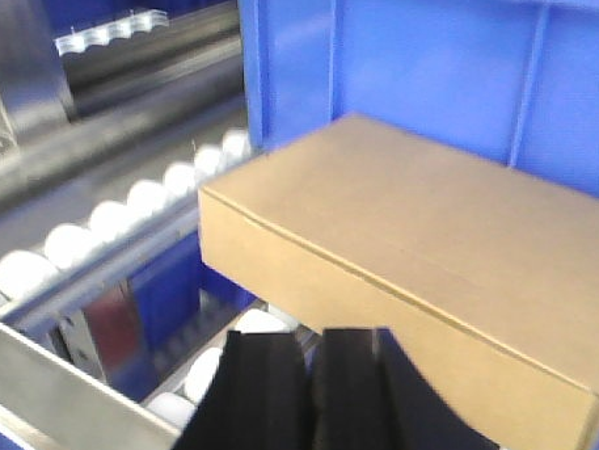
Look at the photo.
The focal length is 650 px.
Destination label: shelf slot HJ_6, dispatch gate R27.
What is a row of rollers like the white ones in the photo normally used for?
Moving goods along a conveyor
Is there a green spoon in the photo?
No, there is no green spoon in the photo.
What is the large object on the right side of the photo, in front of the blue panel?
It is a plain brown cardboard box.
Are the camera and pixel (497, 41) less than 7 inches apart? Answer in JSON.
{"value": false}
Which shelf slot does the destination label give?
The label gives shelf slot HJ_6.
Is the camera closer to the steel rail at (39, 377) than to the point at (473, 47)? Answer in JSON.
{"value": true}
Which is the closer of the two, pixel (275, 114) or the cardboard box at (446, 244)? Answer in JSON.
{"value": "cardboard box at (446, 244)"}
